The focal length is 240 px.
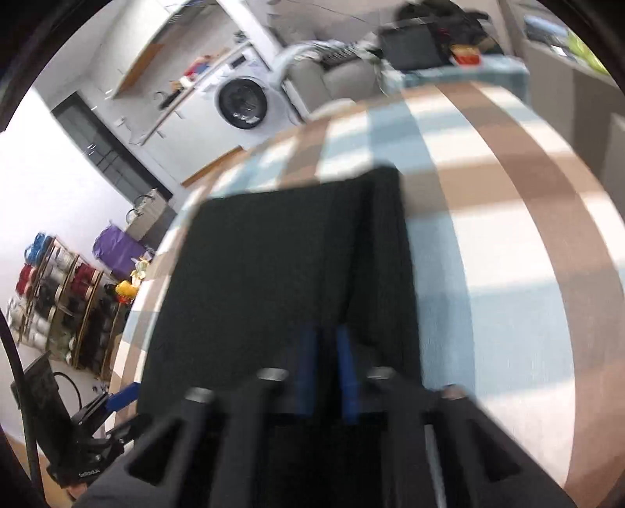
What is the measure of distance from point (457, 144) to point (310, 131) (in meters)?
0.31

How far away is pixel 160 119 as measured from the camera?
190.9 centimetres

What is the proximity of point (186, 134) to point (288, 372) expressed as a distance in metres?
3.03

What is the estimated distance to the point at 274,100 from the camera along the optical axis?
1.78 metres

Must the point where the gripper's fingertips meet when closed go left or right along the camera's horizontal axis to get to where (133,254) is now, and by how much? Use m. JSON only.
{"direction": "left", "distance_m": 1.359}

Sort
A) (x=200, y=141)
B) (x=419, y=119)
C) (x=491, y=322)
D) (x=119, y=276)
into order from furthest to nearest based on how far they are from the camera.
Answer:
1. (x=200, y=141)
2. (x=119, y=276)
3. (x=419, y=119)
4. (x=491, y=322)

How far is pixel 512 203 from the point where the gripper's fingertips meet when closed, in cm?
18.4

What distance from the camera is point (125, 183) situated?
213.0 cm

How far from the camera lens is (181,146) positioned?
2.28 m

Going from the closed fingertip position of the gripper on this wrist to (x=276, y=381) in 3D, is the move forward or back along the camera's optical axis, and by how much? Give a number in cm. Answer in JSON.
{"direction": "back", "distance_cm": 5.3}

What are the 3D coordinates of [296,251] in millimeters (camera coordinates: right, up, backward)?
(-19, 13, -184)

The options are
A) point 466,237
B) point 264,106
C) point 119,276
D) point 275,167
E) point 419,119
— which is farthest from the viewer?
point 264,106

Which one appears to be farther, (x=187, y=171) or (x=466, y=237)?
(x=187, y=171)

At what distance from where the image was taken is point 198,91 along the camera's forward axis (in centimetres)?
162.7

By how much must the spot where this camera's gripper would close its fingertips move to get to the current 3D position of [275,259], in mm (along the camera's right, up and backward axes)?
(-37, 43, -57)

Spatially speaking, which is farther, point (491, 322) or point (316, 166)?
point (316, 166)

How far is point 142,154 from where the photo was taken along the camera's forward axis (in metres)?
2.27

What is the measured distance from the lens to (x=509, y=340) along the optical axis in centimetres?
10.3

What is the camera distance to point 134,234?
4.393 feet

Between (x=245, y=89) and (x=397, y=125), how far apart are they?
2.06 metres

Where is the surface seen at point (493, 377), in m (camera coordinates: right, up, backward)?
(0.097, -0.062, -0.098)

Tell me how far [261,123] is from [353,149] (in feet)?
7.20

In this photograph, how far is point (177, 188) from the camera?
2.82 m

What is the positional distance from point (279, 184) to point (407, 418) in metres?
0.37

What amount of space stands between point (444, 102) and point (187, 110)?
8.742 ft

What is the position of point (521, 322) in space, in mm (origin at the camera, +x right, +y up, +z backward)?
(120, -33, -103)

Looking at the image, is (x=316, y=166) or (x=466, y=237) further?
(x=316, y=166)
